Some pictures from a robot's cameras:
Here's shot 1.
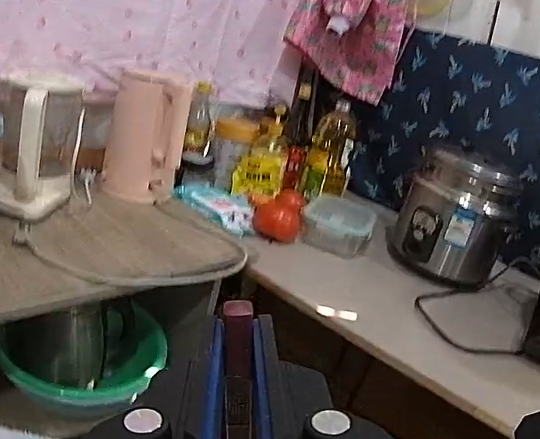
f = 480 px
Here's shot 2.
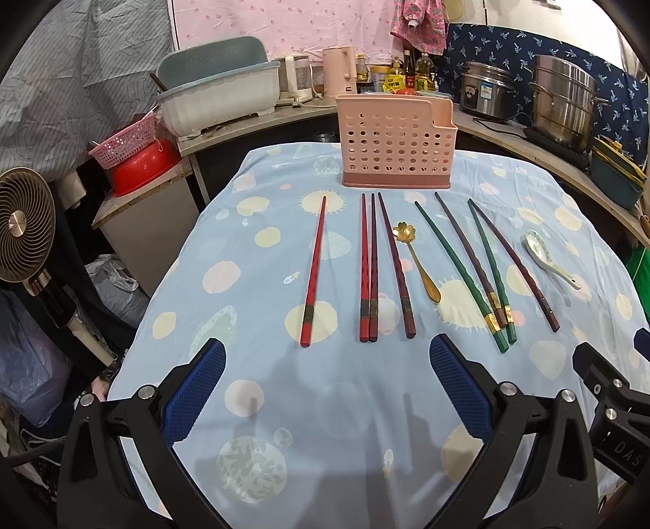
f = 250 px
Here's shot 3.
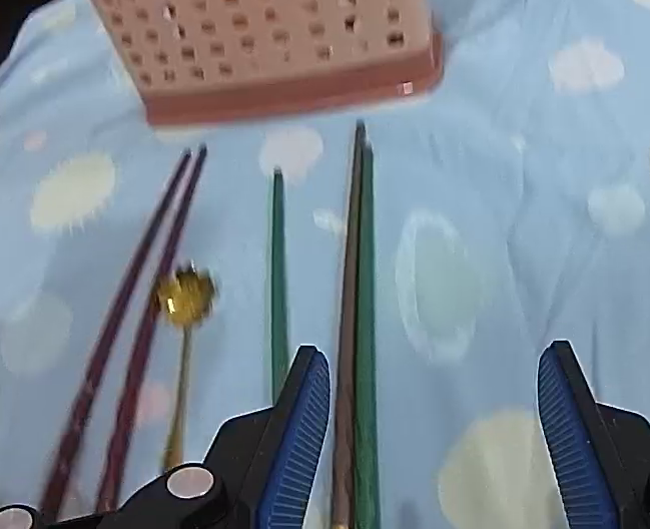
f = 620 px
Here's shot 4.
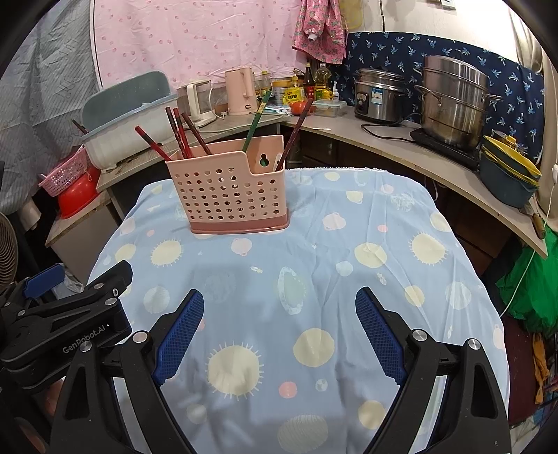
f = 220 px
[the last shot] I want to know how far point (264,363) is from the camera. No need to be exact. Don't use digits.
twenty-one centimetres
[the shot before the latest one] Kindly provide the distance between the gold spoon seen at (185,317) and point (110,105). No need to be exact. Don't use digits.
twenty-one centimetres
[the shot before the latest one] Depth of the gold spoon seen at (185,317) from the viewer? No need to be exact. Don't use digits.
twenty-seven centimetres
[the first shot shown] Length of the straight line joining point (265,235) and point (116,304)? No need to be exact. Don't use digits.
thirty-three centimetres
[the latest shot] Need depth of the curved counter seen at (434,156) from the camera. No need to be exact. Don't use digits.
fifty-five centimetres
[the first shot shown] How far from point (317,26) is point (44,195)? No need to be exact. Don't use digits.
seventy-six centimetres
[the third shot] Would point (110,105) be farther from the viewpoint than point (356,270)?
yes
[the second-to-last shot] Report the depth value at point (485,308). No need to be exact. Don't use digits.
twenty-three centimetres
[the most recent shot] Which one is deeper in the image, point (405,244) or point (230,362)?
point (405,244)
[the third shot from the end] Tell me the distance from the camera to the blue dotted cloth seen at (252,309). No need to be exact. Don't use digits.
twenty-three centimetres
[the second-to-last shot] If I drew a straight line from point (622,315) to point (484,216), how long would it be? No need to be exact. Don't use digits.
seven centimetres
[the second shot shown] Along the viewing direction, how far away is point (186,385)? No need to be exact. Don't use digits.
seven centimetres
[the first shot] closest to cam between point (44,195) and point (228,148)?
point (44,195)
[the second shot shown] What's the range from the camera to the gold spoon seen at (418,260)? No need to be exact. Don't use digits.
twenty-six centimetres
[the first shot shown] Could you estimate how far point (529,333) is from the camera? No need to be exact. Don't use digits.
seventy-four centimetres
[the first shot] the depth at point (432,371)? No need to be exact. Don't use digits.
sixty-six centimetres
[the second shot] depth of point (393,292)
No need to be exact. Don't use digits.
twenty-three centimetres
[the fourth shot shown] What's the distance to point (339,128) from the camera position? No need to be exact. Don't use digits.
seventy-four centimetres
